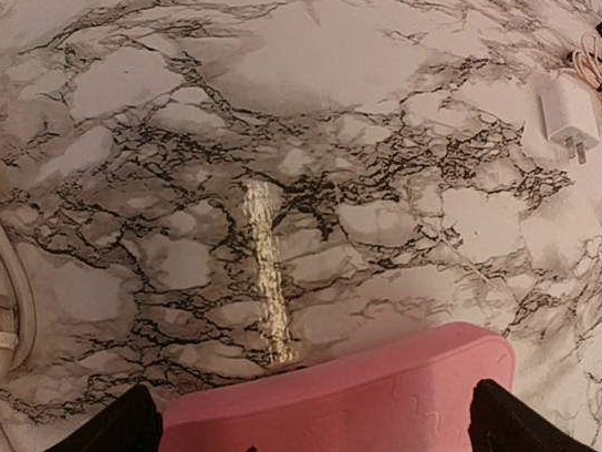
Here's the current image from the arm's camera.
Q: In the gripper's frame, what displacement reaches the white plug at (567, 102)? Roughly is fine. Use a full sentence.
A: In the end effector's own frame, reaching the white plug at (567, 102) takes a move of 18 centimeters to the right, 7 centimeters up and 16 centimeters forward.
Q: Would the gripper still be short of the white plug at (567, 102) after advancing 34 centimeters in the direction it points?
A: No
